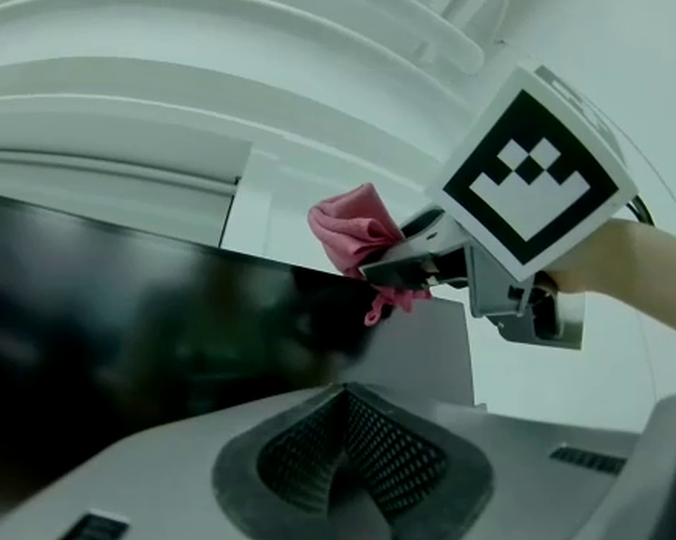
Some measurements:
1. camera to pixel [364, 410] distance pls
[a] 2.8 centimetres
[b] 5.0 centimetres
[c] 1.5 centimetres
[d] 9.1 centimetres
d
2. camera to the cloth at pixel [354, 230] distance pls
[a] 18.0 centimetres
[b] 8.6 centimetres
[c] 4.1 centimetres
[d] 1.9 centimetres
a
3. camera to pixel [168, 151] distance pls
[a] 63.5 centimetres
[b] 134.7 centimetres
a
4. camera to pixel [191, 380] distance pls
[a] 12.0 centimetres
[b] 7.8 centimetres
a
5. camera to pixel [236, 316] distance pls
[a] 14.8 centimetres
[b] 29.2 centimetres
a
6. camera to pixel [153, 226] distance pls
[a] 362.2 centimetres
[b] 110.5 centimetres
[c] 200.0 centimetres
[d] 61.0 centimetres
d
